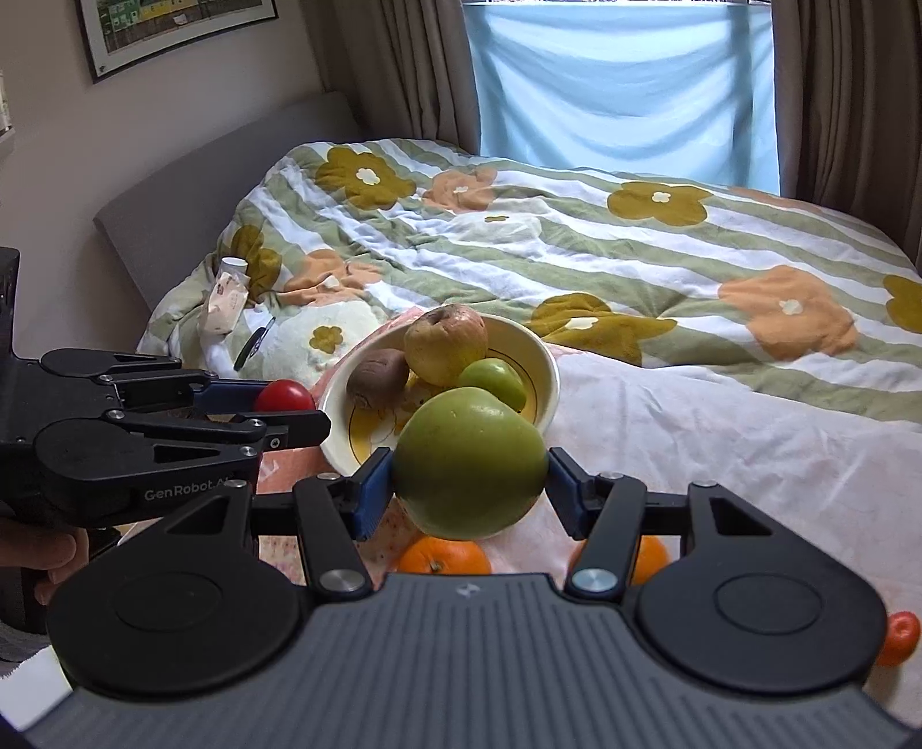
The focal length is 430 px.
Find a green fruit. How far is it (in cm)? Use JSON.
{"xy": [468, 469], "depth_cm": 11.8}
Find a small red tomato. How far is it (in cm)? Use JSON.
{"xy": [283, 393], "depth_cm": 20.4}
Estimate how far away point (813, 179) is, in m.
0.931
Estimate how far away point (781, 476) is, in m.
0.244
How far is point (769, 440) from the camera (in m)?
0.269
